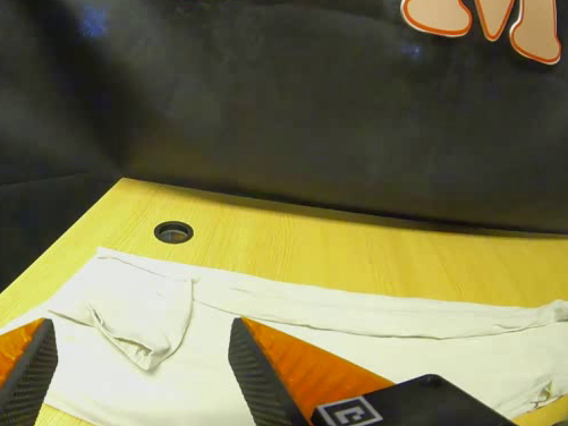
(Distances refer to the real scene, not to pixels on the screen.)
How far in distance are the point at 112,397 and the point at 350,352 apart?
0.708ft

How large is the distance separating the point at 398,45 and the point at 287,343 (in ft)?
1.393

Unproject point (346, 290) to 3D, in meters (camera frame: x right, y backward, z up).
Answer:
(0.080, -0.427, -0.104)

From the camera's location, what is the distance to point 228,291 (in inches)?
14.99

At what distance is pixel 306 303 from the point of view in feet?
1.260

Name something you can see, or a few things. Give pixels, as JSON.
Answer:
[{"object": "long pale band", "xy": [386, 347]}]

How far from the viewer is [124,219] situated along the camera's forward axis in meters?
0.472

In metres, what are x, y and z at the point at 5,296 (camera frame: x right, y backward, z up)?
(-0.276, -0.287, -0.112)

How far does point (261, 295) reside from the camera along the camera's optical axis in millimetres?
385

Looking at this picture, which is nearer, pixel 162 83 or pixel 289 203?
pixel 162 83

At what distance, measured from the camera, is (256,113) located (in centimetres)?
46.9

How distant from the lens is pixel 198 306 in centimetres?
35.5

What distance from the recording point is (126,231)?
44.7cm

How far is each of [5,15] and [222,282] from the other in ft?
1.693

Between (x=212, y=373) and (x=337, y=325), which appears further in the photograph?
(x=337, y=325)

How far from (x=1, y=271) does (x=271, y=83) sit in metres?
0.600

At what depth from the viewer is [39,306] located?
293mm

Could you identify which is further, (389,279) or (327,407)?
(389,279)
